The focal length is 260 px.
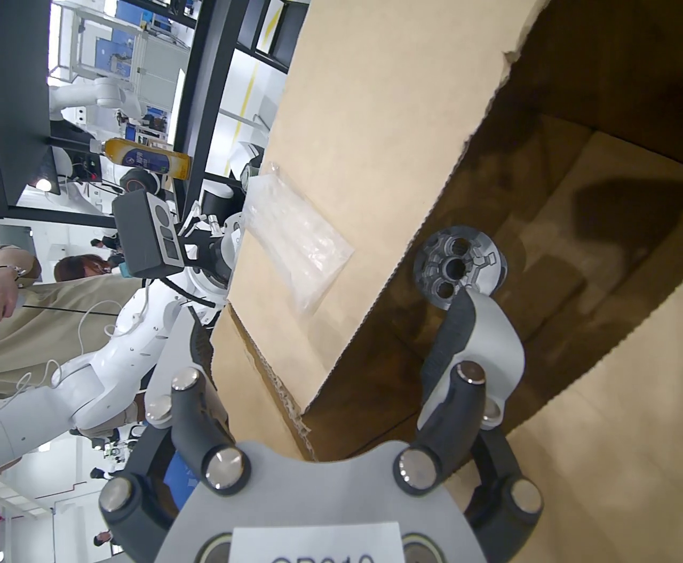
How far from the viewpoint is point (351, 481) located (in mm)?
57

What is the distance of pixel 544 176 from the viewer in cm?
17.7

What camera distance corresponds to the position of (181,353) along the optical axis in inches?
3.61

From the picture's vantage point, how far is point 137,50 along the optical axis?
239.6cm

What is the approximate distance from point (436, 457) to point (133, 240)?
0.23 m

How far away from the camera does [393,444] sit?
63mm

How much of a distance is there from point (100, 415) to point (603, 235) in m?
0.63

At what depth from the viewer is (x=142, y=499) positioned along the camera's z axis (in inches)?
2.47

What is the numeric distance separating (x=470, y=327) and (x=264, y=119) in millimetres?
2069

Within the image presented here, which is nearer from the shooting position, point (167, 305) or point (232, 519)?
point (232, 519)

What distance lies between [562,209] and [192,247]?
13.47 inches

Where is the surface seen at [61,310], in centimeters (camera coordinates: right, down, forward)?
(-62.2, 4.8, 57.2)

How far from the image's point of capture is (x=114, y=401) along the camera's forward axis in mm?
387

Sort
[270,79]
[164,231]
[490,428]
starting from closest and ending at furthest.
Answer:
[490,428]
[164,231]
[270,79]

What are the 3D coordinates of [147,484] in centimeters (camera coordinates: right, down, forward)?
(-5.0, 5.3, 6.8)

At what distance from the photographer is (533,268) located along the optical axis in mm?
187

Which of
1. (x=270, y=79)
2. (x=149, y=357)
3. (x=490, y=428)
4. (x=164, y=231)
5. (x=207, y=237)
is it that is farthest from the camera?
(x=270, y=79)

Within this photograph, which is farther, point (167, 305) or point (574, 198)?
point (167, 305)

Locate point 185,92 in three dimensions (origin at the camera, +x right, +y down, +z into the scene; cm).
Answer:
(-37.4, -51.4, 63.0)

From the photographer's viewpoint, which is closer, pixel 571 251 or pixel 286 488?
pixel 286 488

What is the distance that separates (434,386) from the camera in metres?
0.09

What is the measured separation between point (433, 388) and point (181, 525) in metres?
0.08

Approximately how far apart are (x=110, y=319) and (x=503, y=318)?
77.8 centimetres
